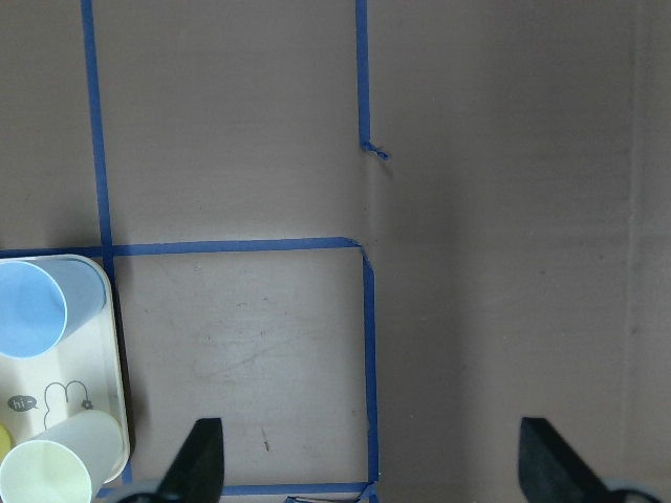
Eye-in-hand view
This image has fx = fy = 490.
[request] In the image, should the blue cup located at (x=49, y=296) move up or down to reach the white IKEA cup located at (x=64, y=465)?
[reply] down
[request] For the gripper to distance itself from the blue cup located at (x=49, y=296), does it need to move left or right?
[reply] right
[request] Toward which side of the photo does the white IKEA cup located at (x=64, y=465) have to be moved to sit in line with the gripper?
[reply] right
